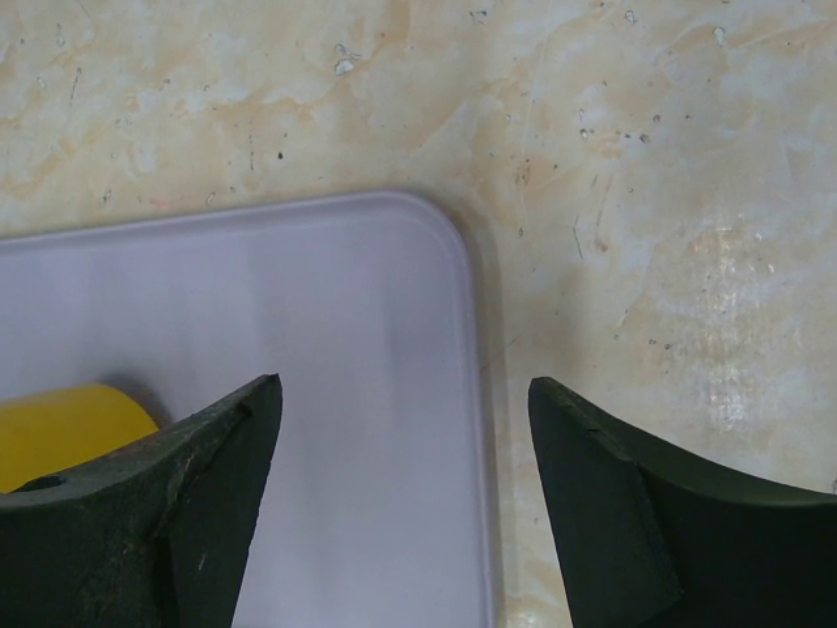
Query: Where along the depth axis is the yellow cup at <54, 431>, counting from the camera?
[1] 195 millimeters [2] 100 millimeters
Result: [1]
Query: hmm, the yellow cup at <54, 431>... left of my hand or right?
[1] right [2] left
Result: [2]
